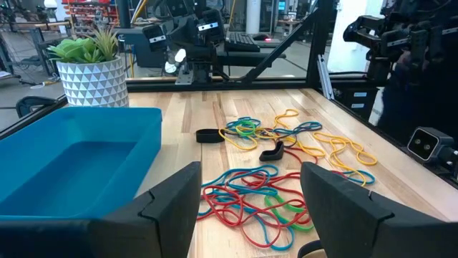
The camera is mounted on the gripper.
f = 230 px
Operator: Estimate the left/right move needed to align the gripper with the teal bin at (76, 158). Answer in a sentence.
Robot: It comes to 22.0 cm to the left.
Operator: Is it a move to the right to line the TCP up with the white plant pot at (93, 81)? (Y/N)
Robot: N
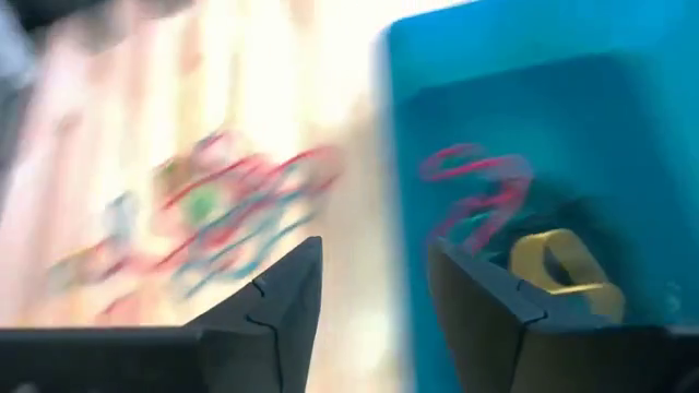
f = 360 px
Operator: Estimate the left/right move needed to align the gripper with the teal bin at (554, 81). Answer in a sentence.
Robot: It comes to 14.6 cm to the right.
